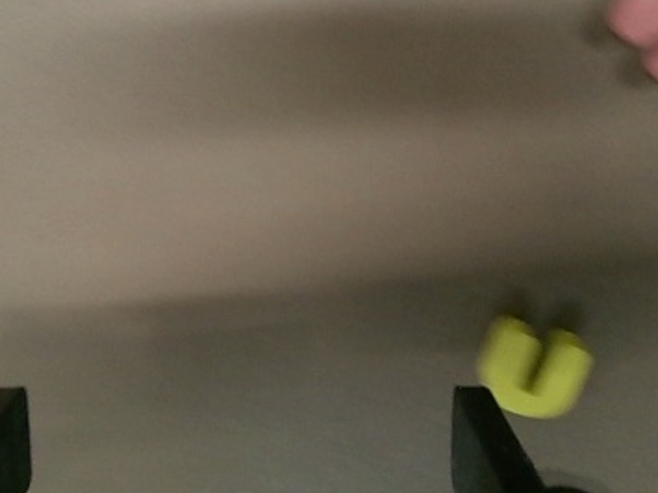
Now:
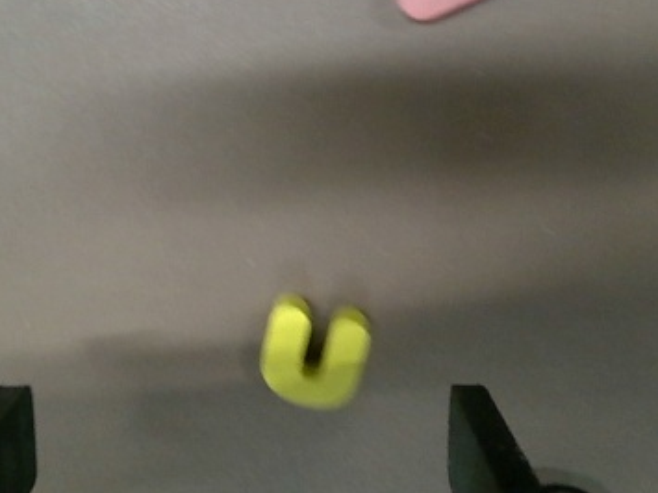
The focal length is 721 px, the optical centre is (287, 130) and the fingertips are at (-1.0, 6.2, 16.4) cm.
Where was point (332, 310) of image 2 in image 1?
[549, 333]
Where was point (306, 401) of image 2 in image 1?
[520, 409]
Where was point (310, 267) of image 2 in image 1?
[533, 294]
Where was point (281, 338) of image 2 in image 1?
[502, 355]
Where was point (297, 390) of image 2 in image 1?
[513, 399]
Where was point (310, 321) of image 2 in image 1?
[535, 344]
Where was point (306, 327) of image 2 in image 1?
[531, 348]
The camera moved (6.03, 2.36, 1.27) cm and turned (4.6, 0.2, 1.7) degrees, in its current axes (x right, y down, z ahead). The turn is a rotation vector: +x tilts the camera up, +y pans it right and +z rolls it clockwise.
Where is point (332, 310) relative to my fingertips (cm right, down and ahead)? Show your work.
Same point in image 1: (549, 333)
Lens distortion: small
With the camera's turn undone = (549, 333) rotated by (-4.6, -0.2, -1.7) degrees = (560, 389)
Disparity in x = 560 - 332 = 228 px
Pixels from centre = 560 - 287 = 273 px
Depth = (focal length × move right - pixels from centre × move ahead) / disparity = (721 × 6.03 - 273 × 1.27) / 228 = (4347.63 - 346.71) / 228 = 4000.92 / 228 = 17.5 cm
Right of the camera = (x - centre x) × depth / focal length = (332 - 287) × 17.5 / 721 = 1.1 cm
Down from the camera = (y - centre y) × depth / focal length = (310 - 130) × 17.5 / 721 = 4.4 cm
Offset = (right, down, depth) - fingertips = (1.1, 4.4, 17.5) - (-1.0, 6.2, 16.4) = (2.1, -1.8, 1.1) cm
Between the fingers? maybe
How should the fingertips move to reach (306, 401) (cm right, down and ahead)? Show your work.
Same point in image 1: (520, 409)
Lens distortion: small
With the camera's turn undone = (520, 409) rotated by (-4.6, -0.2, -1.7) degrees = (535, 470)
Disparity in x = 535 - 306 = 229 px
Pixels from centre = 535 - 287 = 248 px
Depth = (focal length × move right - pixels from centre × move ahead) / disparity = (721 × 6.03 - 248 × 1.27) / 229 = (4347.63 - 314.96) / 229 = 4032.67 / 229 = 17.6 cm
Right of the camera = (x - centre x) × depth / focal length = (306 - 287) × 17.6 / 721 = 0.5 cm
Down from the camera = (y - centre y) × depth / focal length = (401 - 130) × 17.6 / 721 = 6.6 cm
Offset = (right, down, depth) - fingertips = (0.5, 6.6, 17.6) - (-1.0, 6.2, 16.4) = (1.5, 0.4, 1.2) cm
Between the fingers? maybe
